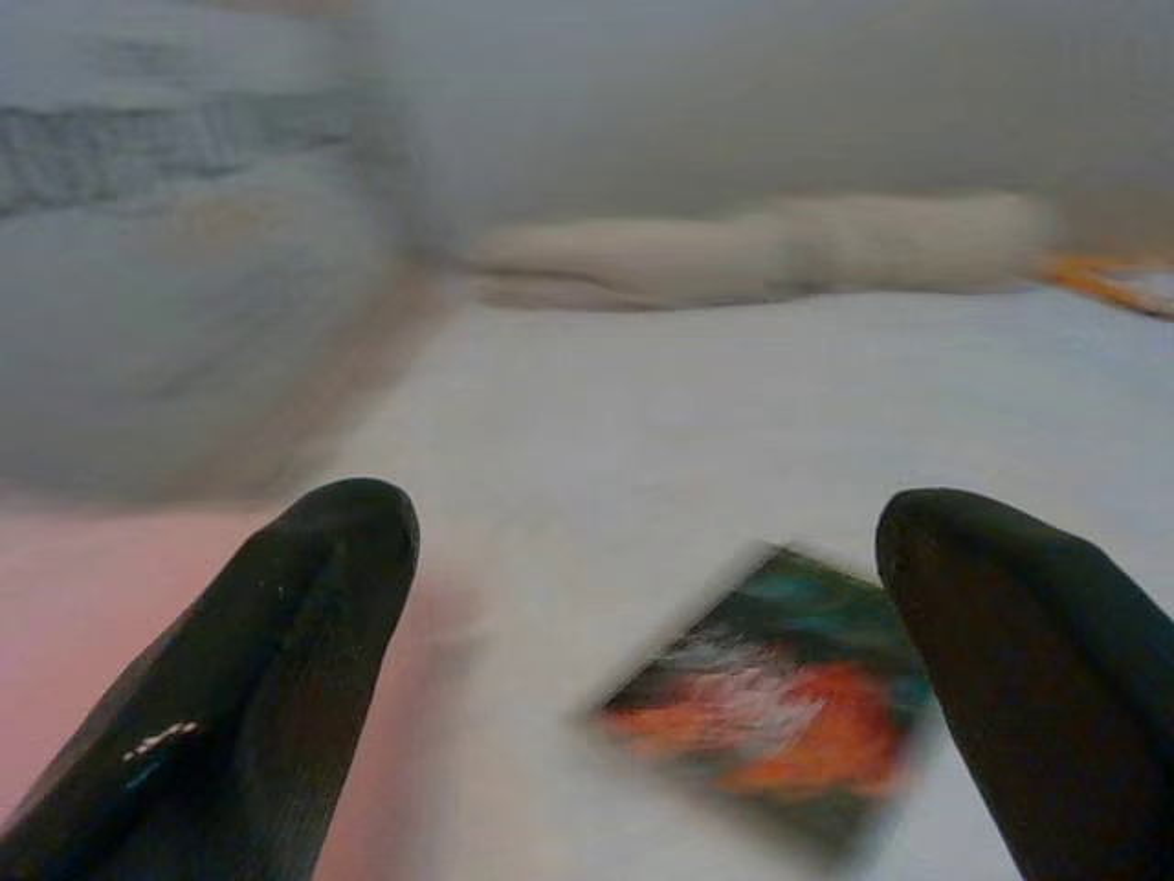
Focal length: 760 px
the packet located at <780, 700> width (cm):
13.5
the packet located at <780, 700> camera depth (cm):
39.7
